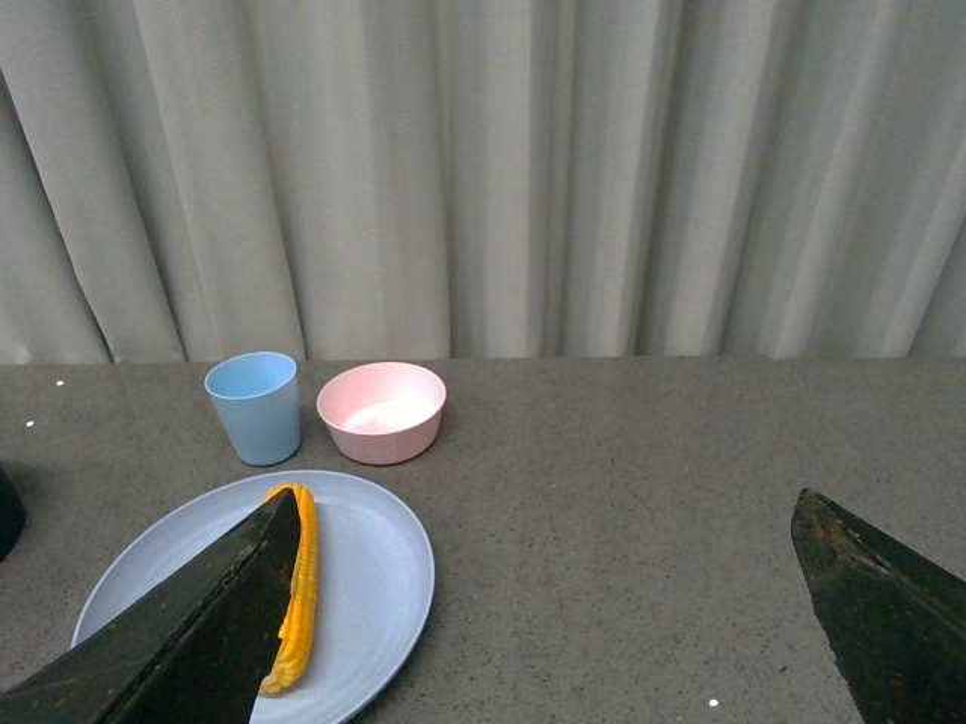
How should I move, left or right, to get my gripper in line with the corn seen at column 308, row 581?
Left!
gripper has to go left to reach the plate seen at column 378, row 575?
Yes.
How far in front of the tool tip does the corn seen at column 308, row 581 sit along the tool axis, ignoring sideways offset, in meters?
It's 0.19 m.
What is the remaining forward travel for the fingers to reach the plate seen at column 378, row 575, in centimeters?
Looks like 22 cm.
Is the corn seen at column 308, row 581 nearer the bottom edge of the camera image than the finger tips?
Yes.
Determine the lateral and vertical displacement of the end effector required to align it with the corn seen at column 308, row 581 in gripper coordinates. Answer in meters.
Go 0.12 m left and 0.25 m down.
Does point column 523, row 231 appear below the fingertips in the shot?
No.
